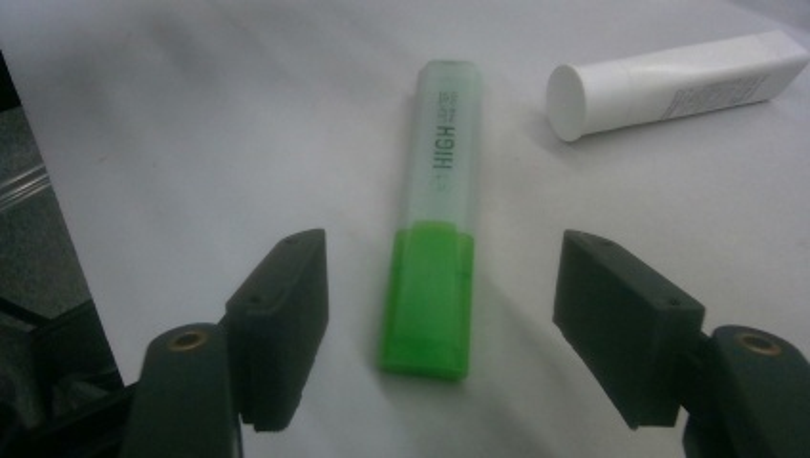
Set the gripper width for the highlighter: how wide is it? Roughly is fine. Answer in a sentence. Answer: Measured across, the highlighter comes to 2 centimetres.
